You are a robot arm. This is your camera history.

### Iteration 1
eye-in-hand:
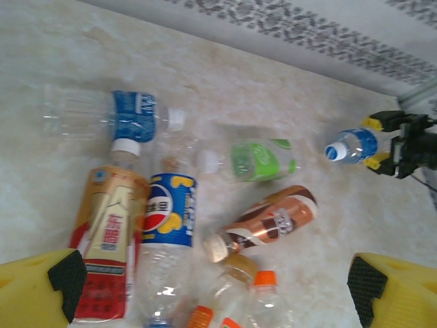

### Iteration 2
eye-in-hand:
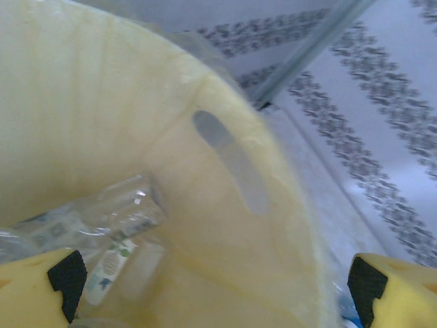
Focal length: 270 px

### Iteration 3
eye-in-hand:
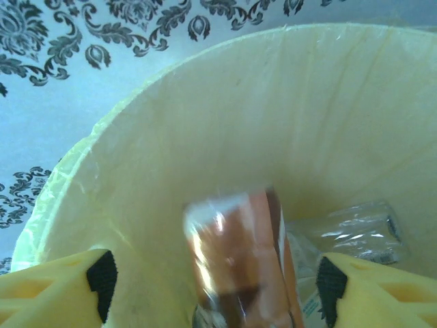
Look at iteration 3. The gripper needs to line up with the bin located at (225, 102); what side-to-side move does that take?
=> right 0.6 cm

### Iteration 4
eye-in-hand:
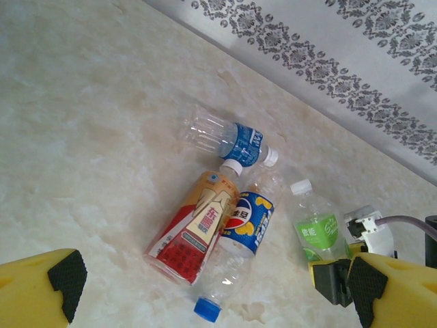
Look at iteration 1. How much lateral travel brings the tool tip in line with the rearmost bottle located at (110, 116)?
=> left 11.7 cm
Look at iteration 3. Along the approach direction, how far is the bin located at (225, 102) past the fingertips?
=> 11.6 cm
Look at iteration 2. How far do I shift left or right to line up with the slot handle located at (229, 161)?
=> right 1.0 cm
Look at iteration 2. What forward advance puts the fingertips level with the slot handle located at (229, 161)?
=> 11.7 cm
